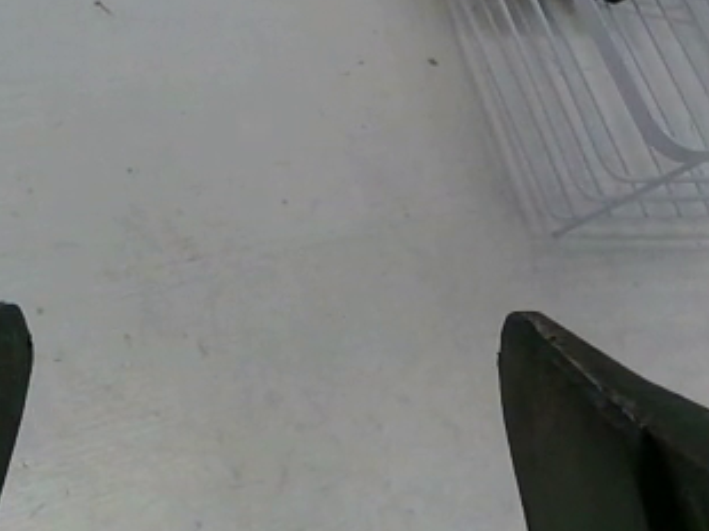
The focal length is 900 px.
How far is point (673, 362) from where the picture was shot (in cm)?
53.9

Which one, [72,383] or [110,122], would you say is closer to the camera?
[72,383]

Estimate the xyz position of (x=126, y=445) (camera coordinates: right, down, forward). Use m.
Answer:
(-0.088, 0.069, 0.345)

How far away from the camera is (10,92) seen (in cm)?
38.2

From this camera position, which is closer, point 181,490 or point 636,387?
point 636,387

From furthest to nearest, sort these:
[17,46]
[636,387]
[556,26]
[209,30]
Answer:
[556,26], [209,30], [17,46], [636,387]

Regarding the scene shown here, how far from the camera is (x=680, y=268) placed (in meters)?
0.583

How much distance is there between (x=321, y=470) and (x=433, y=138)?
213mm

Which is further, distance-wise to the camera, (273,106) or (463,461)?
(273,106)

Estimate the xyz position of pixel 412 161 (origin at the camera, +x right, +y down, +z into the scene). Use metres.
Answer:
(0.031, -0.058, 0.497)

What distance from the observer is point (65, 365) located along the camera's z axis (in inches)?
13.58

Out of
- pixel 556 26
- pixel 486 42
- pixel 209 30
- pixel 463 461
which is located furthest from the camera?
pixel 556 26

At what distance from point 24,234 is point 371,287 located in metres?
0.168

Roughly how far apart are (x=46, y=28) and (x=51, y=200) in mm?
91

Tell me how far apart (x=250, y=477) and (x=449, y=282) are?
0.159 metres

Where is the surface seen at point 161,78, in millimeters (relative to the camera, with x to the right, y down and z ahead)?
(-94, -91, 429)

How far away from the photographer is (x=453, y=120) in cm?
53.1

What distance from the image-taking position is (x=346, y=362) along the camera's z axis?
416 millimetres

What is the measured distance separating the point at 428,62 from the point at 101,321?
27.5 centimetres

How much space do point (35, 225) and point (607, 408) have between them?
1.010ft

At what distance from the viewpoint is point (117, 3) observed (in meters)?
0.435

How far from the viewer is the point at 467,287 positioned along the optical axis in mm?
478

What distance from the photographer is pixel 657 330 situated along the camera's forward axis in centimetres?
54.4
